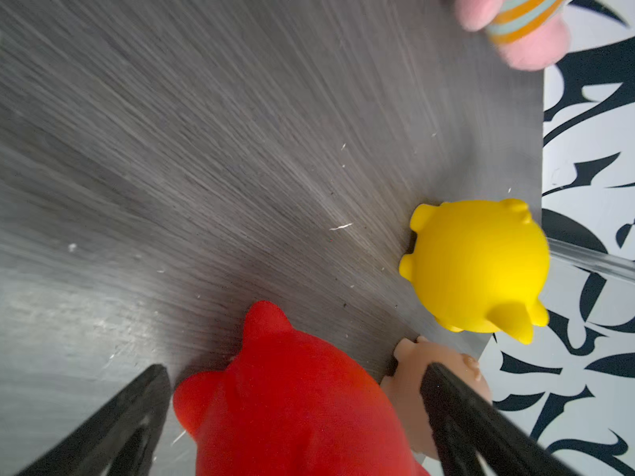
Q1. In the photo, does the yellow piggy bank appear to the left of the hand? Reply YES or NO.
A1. NO

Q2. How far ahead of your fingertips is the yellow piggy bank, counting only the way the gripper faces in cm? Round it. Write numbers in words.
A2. eleven centimetres

